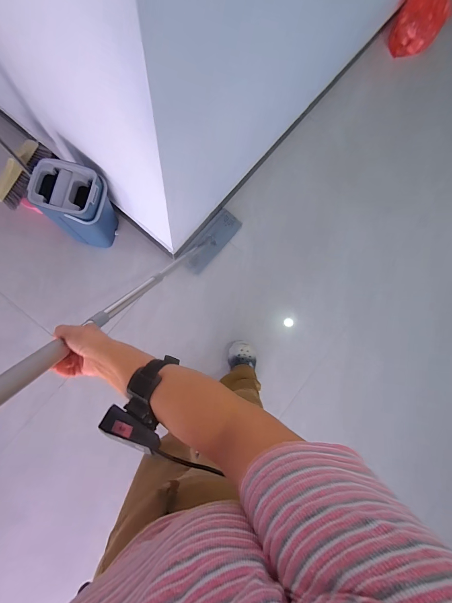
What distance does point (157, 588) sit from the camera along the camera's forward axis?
0.204 metres

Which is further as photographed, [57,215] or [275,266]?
[275,266]

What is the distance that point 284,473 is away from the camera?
22.4 centimetres

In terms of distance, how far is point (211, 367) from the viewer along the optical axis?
1326 millimetres

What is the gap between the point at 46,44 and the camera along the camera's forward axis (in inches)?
50.60

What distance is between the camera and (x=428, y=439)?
158.0cm

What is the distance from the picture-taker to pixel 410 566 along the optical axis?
0.150 metres

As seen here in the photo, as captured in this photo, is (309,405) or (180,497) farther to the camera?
(309,405)

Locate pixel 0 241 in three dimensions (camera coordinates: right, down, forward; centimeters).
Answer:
(-91.4, -24.2, 120.4)

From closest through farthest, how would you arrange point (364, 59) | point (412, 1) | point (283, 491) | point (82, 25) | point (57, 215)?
point (283, 491) → point (57, 215) → point (82, 25) → point (412, 1) → point (364, 59)

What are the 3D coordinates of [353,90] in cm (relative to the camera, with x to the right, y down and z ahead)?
(80.5, -133.0, 187.1)

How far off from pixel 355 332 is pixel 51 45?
72.89 inches

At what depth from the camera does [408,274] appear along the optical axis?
1.452 m

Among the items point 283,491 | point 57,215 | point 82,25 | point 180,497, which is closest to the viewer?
point 283,491

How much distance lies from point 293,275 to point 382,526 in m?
1.246

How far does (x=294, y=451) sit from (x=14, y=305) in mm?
1352

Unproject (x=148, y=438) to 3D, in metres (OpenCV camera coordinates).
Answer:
(-0.087, 0.153, 0.332)

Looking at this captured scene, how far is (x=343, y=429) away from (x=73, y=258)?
4.630 feet

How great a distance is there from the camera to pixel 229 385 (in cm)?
111.9

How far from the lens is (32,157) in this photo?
3.424 ft

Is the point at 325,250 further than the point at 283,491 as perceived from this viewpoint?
Yes

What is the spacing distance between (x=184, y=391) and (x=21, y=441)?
1264 millimetres

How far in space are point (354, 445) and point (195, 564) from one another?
140.6 cm
